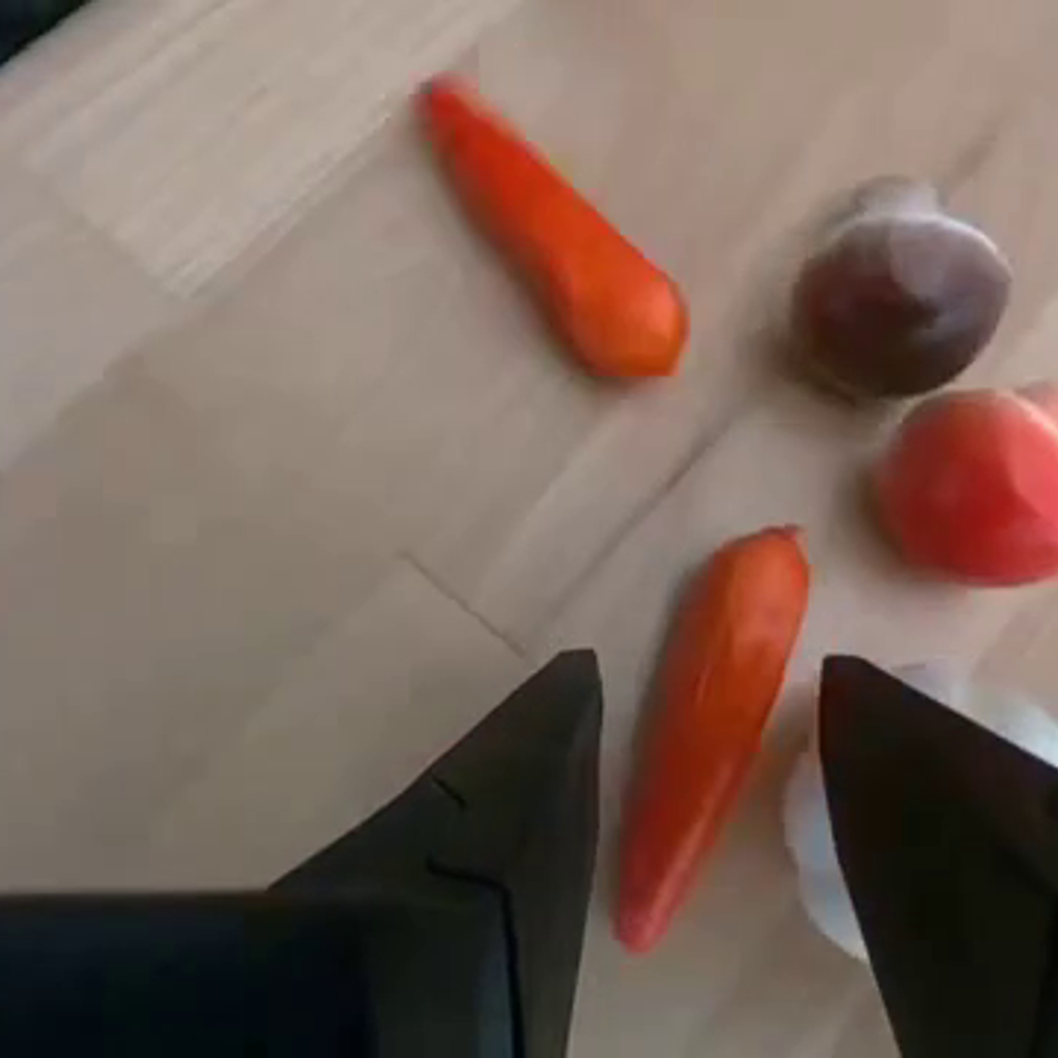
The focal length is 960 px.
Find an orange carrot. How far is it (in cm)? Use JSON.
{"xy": [609, 298], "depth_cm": 13.1}
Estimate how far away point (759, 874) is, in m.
0.125
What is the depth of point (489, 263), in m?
0.138
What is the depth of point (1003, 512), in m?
0.118
